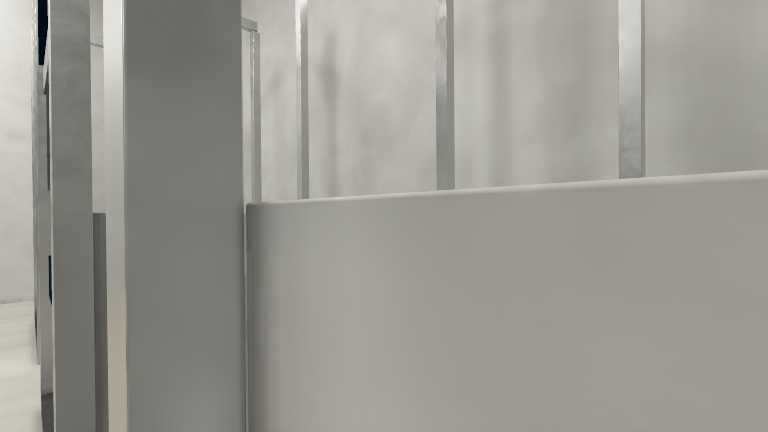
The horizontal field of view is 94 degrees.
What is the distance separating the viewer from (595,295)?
83 mm

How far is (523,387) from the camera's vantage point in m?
0.096

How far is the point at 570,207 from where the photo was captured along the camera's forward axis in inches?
3.42

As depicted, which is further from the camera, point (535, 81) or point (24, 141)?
point (24, 141)

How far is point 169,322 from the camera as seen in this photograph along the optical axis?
0.188 m

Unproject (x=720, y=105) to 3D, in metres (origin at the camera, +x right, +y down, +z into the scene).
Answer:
(1.136, -0.373, 1.205)

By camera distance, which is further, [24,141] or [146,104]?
[24,141]

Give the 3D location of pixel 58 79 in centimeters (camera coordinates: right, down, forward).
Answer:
(-62.3, -26.1, 68.3)

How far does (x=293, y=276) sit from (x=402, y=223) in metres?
0.078

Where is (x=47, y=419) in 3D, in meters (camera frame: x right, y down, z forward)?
(-1.265, 0.765, 1.342)

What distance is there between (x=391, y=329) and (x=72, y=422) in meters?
0.908

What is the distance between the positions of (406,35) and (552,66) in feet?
3.173

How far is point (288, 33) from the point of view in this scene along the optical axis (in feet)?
10.401

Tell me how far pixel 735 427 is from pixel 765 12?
1702 millimetres

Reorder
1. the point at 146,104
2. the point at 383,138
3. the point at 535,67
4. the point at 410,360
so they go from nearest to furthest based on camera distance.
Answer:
the point at 410,360
the point at 146,104
the point at 535,67
the point at 383,138

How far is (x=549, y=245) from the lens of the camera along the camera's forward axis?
3.56 inches

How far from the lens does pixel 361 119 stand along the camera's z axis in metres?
2.493

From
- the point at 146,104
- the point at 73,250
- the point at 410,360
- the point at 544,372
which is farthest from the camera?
the point at 73,250

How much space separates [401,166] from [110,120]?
206.5 cm

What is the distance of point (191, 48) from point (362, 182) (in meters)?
2.302

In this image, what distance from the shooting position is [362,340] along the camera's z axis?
14.2 centimetres

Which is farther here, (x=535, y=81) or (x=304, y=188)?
(x=304, y=188)

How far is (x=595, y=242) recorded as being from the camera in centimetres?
8.3
